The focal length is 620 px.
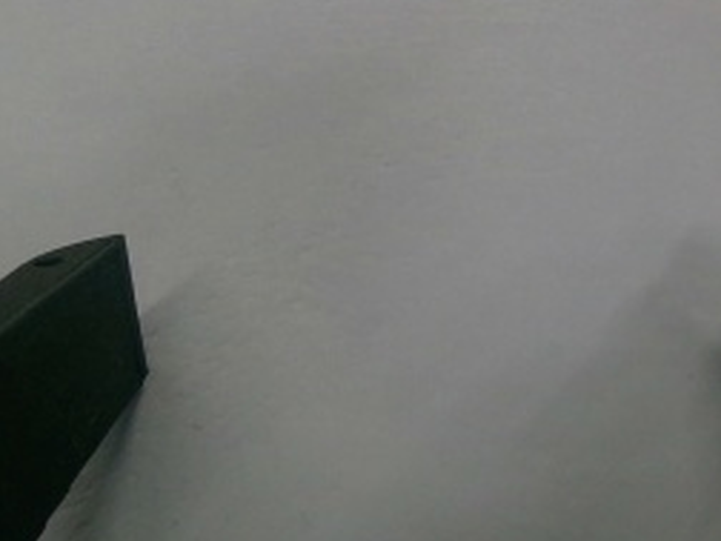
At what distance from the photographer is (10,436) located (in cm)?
6.5

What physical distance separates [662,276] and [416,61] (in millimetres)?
62

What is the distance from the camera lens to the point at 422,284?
10.3 centimetres

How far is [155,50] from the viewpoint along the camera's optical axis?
0.125 meters

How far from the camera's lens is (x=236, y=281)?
104 millimetres

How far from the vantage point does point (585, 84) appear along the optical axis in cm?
11.9

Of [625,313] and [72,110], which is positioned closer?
[625,313]

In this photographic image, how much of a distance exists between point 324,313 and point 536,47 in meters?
0.070

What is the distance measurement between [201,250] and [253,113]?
2.9 centimetres

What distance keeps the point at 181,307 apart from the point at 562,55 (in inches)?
3.43

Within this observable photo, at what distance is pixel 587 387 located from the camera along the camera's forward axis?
0.094 meters

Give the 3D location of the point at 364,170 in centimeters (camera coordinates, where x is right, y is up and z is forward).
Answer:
(0.1, 1.8, 11.2)

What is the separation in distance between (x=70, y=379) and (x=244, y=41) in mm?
79

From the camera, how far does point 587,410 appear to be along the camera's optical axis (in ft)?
0.305

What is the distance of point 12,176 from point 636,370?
4.40 inches

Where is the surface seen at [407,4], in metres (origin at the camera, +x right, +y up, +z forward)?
(0.010, 0.055, 0.129)

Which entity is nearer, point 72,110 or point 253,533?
point 253,533

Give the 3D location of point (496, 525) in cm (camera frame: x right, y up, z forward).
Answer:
(1.9, -3.6, 8.7)

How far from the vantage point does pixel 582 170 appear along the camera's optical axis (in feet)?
0.364

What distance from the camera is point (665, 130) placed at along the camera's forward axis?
114 mm

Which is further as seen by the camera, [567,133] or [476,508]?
[567,133]
